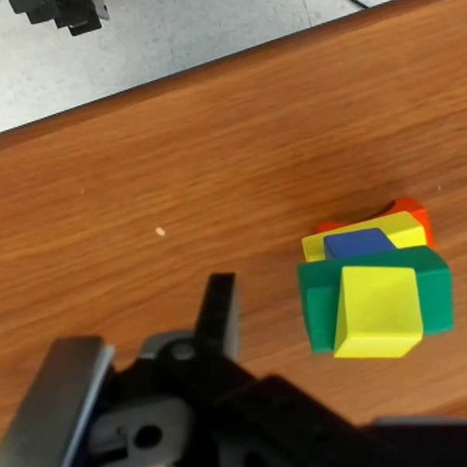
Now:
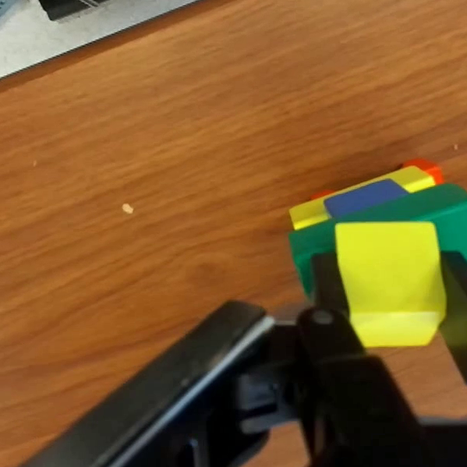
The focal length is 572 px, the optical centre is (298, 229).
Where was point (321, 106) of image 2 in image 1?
[329, 151]
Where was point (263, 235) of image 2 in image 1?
[273, 258]
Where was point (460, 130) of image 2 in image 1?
[443, 174]
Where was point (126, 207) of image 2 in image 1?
[159, 230]
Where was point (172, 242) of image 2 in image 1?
[197, 260]
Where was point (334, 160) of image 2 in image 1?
[338, 196]
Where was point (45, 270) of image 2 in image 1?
[86, 281]
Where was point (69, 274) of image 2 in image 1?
[107, 285]
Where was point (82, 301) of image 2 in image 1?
[116, 308]
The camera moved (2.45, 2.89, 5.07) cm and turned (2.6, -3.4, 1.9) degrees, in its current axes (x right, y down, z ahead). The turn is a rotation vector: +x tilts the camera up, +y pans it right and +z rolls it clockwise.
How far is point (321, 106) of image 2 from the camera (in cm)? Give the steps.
Match in image 1: (329, 151)
Lens distortion: small
Corrected for the turn = (329, 151) rotated by (-2.6, 3.4, -1.9) degrees = (361, 175)
Parallax in y = 175 - 106 = 69 px
Pixels from centre = 175 - 229 = -54 px
Depth = (focal length * move down - pixels from centre * move ahead) / parallax = (572 * 2.89 - (-54) * 5.07) / 69 = (1653.08 - (-273.78)) / 69 = 1926.86 / 69 = 27.9 cm
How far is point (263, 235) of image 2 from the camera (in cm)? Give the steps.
Match in image 1: (273, 258)
Lens distortion: small
Corrected for the turn = (273, 258) rotated by (-2.6, 3.4, -1.9) degrees = (308, 284)
Parallax in y = 284 - 235 = 49 px
Pixels from centre = 284 - 229 = 55 px
Depth = (focal length * move down - pixels from centre * move ahead) / parallax = (572 * 2.89 - 55 * 5.07) / 49 = (1653.08 - 278.85) / 49 = 1374.23 / 49 = 28.0 cm
